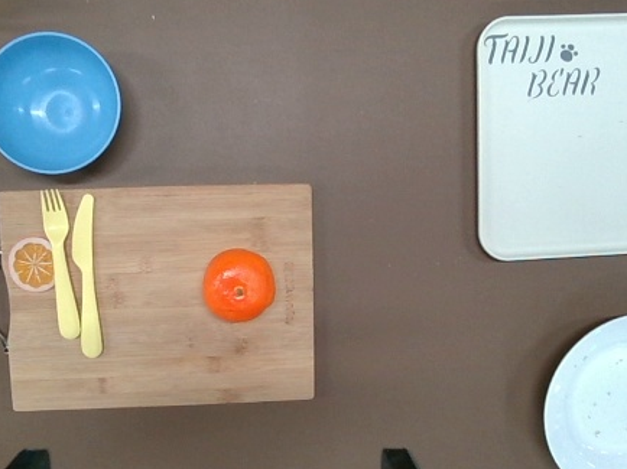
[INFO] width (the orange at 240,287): 7 cm
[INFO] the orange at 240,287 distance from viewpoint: 55 cm
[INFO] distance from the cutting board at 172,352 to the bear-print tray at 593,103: 54 cm
